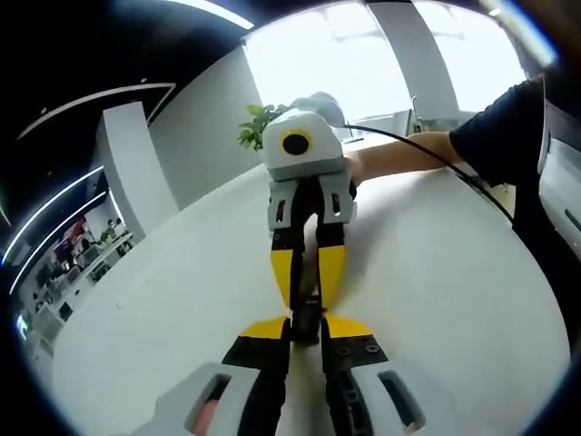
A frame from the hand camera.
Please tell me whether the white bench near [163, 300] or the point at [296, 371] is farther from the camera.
the white bench near [163, 300]
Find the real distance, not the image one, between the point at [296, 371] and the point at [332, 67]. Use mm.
2551 millimetres
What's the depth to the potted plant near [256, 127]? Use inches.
32.8 inches
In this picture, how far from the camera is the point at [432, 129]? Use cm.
149.6 centimetres
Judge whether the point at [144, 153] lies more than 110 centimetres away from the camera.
yes
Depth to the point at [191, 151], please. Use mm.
2441 millimetres
